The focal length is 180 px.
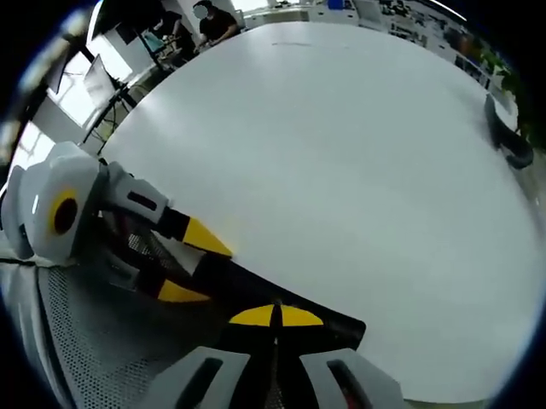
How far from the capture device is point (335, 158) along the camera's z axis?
7.12 inches

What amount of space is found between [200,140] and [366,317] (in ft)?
1.009

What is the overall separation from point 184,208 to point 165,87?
0.594 meters

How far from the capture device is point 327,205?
167 millimetres

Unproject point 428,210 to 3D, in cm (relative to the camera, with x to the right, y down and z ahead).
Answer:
(16.2, -0.9, 13.9)

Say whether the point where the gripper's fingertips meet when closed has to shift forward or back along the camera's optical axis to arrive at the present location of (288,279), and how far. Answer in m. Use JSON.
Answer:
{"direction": "forward", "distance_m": 0.025}

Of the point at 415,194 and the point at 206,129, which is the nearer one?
the point at 415,194

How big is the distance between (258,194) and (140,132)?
41.8cm

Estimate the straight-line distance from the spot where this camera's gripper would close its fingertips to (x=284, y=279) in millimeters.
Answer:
26

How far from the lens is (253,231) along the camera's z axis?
17.5 cm

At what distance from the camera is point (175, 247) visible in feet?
0.608

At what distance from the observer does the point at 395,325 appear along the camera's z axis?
0.375ft

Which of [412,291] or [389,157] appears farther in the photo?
[389,157]

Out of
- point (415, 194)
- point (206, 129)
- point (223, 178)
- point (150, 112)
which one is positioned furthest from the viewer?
point (150, 112)

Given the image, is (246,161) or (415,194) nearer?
(415,194)

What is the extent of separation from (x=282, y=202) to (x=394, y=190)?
0.119 m

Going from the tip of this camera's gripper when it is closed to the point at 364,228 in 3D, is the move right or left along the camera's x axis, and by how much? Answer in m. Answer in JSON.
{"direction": "right", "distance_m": 0.072}

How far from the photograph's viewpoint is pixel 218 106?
0.268 m

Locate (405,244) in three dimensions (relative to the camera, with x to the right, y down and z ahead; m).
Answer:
(0.123, 0.025, 0.136)

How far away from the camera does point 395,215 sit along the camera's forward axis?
5.80 inches

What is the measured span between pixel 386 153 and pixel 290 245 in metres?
0.152

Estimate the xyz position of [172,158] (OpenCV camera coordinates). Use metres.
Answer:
(-0.164, -0.097, 0.247)

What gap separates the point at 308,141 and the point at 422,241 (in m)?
0.168

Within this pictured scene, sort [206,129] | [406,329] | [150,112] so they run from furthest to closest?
[150,112] → [206,129] → [406,329]

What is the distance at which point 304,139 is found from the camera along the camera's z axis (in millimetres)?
199

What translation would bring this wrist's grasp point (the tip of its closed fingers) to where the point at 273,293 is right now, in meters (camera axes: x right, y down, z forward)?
(-0.012, 0.007, 0.012)

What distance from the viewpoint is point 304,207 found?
171 millimetres
